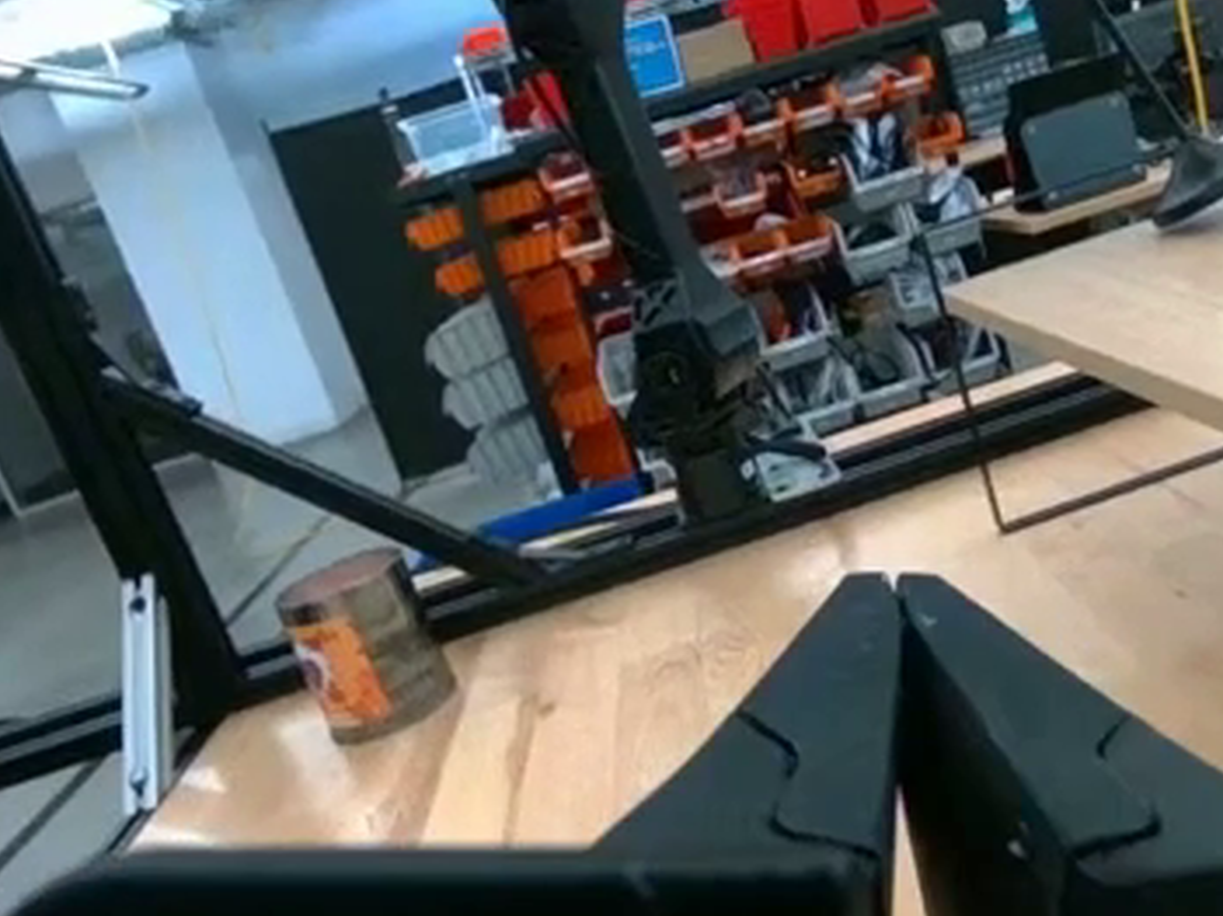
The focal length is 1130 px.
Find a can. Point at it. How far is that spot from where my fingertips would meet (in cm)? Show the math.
Where the fingertips would meet: pixel (887, 620), depth ≈ 10.9 cm
Can: pixel (378, 677), depth ≈ 64.0 cm
Forward = object depth - fingertip depth = 64.0 - 10.9 = 53.1 cm
Right of the fingertips ≈ -23.8 cm
Down from the fingertips ≈ 12.3 cm
Total distance = √(forward² + right² + down²) = √(53.1² + (-23.8)² + 12.3²) = 59.5 cm
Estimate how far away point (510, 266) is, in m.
2.846
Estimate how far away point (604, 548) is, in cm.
78.1
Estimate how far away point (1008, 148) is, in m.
2.465
